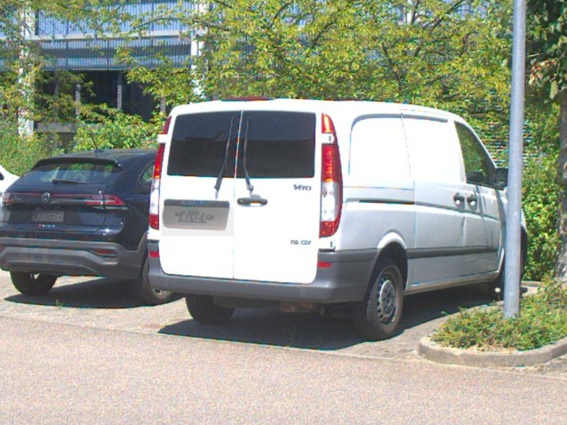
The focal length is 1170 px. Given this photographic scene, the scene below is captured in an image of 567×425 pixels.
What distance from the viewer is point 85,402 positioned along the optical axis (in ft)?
23.7

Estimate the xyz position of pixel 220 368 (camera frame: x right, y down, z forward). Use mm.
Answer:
(-447, 1060, 8332)

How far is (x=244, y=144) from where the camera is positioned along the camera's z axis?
9037 millimetres

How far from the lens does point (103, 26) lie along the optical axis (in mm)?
31327

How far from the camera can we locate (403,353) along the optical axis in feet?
29.1

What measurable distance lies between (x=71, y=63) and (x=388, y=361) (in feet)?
82.8

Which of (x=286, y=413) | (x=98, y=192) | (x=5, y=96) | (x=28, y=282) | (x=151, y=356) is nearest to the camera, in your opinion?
(x=286, y=413)

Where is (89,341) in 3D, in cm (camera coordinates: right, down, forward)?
(-159, 100, 950)

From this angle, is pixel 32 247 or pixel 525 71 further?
pixel 32 247

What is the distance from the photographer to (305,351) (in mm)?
9132

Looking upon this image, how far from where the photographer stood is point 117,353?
8909 millimetres

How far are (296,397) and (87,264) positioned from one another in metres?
4.24

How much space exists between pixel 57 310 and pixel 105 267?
631 millimetres

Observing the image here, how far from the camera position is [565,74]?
10.2 metres

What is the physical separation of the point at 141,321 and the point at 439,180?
2.94 m

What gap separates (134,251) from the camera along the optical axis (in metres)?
11.2

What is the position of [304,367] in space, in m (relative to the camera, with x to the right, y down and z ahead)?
(0.15, 1.06, 8.43)

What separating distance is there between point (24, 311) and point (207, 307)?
2079 mm

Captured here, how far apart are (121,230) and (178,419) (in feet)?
15.2

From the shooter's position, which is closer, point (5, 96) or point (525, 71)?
point (525, 71)

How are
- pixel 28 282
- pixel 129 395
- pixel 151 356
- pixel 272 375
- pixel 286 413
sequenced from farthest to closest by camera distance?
pixel 28 282, pixel 151 356, pixel 272 375, pixel 129 395, pixel 286 413

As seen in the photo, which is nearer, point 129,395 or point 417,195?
point 129,395

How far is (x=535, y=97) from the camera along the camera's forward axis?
10.4 m
